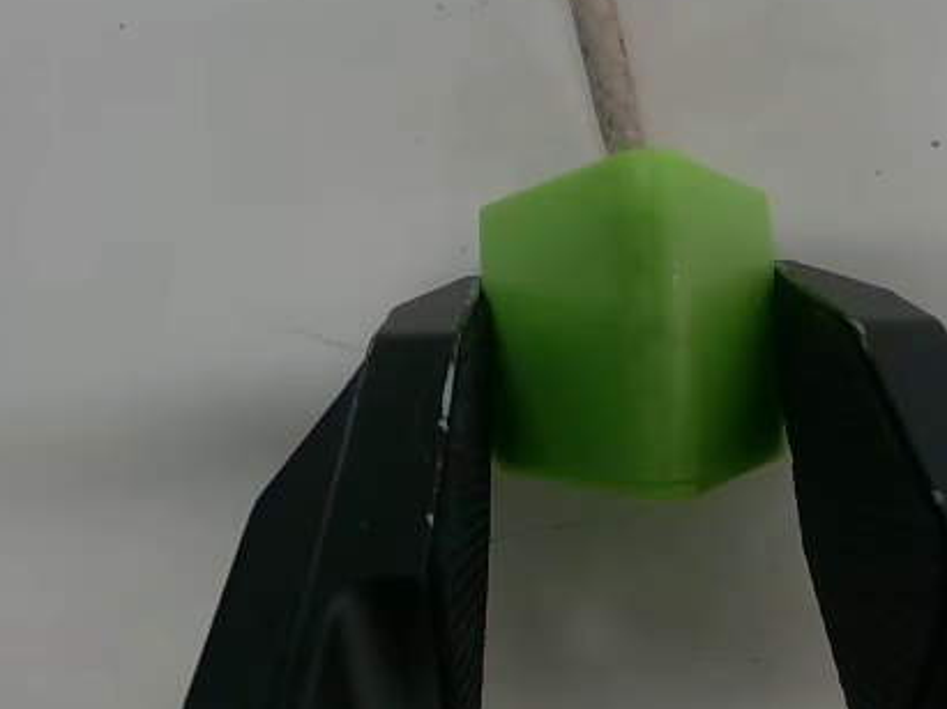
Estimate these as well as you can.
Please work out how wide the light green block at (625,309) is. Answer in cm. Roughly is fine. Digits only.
3

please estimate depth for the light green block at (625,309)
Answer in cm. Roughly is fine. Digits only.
8

